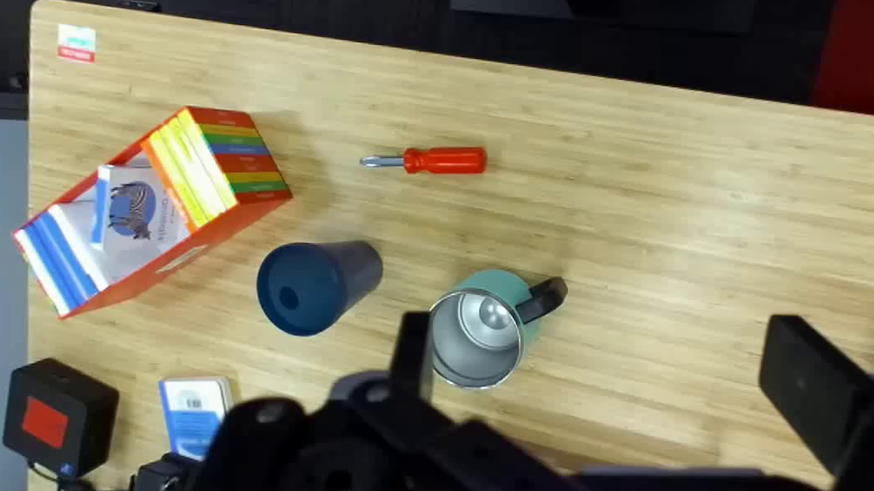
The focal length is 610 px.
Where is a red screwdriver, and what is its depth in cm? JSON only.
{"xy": [446, 161], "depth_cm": 59.7}
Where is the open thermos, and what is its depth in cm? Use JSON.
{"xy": [488, 331], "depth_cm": 58.7}
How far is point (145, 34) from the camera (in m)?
0.687
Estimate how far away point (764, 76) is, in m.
1.271
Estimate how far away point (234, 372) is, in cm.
73.4
